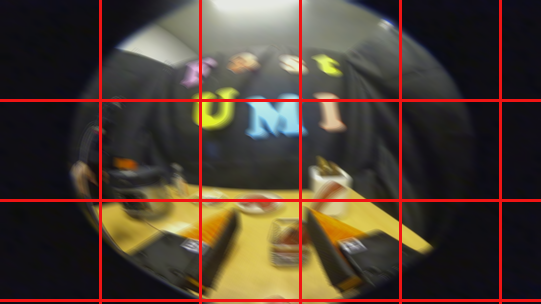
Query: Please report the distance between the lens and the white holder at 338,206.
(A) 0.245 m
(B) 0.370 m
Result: (B) 0.370 m
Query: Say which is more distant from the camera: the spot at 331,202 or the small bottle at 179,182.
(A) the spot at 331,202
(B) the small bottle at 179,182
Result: (B) the small bottle at 179,182
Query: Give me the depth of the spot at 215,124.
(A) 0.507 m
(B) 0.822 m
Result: (B) 0.822 m
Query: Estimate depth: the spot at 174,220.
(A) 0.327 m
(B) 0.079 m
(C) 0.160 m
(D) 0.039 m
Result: (A) 0.327 m
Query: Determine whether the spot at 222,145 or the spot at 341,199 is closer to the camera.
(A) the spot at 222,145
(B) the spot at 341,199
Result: (B) the spot at 341,199
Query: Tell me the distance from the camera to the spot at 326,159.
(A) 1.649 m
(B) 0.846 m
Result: (B) 0.846 m
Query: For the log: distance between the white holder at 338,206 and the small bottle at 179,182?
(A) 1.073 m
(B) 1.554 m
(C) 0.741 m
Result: (C) 0.741 m
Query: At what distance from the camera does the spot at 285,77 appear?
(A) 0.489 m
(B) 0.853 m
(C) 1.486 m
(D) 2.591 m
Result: (B) 0.853 m
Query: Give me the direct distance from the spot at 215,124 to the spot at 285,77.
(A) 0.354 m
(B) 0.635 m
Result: (B) 0.635 m
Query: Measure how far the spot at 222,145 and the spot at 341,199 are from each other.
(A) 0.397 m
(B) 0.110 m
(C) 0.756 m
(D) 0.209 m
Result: (C) 0.756 m
